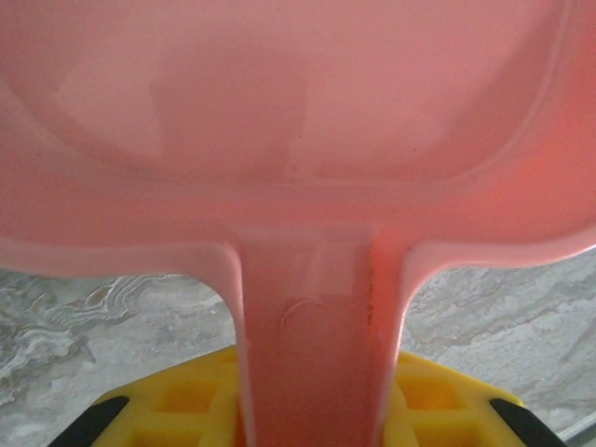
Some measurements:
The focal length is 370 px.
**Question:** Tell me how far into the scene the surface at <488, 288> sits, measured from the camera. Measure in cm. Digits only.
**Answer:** 19.2

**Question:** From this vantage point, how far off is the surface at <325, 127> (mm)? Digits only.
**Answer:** 80

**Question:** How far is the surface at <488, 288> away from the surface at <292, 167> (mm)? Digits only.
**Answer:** 156

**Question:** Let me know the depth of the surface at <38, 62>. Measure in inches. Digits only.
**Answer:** 2.8

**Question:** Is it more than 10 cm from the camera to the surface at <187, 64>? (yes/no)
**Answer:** no

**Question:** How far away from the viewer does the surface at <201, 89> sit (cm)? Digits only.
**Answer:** 7.6

